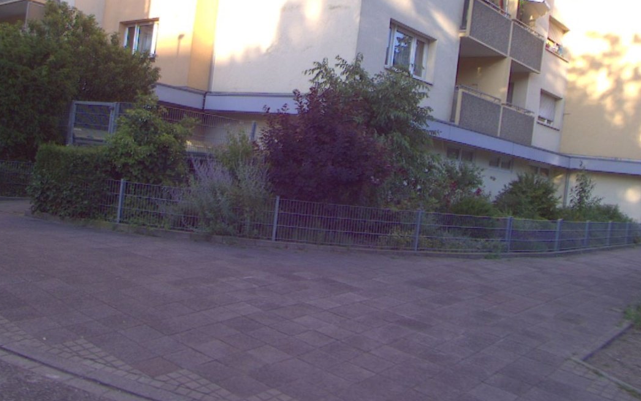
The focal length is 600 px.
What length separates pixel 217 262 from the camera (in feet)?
25.9

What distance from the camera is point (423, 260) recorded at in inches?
396

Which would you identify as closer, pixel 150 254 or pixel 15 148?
pixel 150 254

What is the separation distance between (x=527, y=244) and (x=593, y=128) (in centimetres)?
1422

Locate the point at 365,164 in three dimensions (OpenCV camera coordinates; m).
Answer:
(0.72, -0.59, 10.04)

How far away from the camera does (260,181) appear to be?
30.5ft

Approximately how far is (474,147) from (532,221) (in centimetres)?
328

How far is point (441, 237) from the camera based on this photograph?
1195cm

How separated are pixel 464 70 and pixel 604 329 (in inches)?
610

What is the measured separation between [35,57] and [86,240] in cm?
526

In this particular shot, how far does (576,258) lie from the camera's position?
14040mm

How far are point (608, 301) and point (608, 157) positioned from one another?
58.1ft

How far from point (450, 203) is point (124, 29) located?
44.2 ft

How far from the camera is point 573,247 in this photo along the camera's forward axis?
48.8 feet

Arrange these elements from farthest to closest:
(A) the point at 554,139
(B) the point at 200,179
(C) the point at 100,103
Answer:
(A) the point at 554,139
(C) the point at 100,103
(B) the point at 200,179

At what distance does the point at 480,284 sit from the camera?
8.73 m

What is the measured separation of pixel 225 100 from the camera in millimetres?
16834

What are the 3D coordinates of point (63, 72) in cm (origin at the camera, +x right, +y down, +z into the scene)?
(-512, -245, 1163)

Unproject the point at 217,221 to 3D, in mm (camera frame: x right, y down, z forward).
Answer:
(-1611, 301, 9394)

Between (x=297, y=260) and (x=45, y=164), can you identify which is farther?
(x=45, y=164)

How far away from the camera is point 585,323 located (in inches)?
290

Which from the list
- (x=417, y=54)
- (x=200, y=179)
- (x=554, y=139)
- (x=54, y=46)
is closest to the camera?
(x=200, y=179)

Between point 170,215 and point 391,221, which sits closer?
point 170,215
